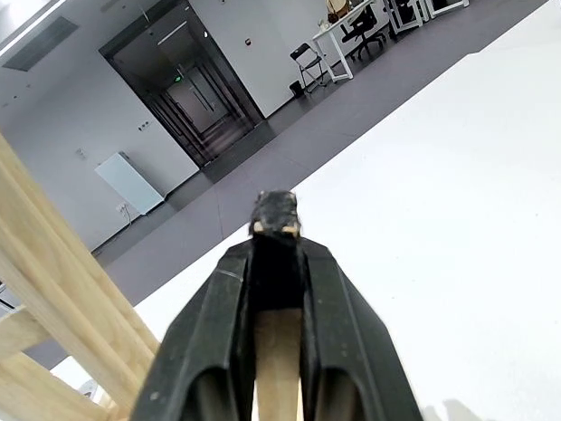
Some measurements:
Point (x=493, y=406) is at a depth of 12.5 centimetres.
Relative to point (x=85, y=301), point (x=404, y=239) is further back by 6.2 centimetres.
Point (x=467, y=61) sits 48.4 centimetres from the camera.
The z-distance from the camera to point (x=294, y=350) is 7.3 centimetres.
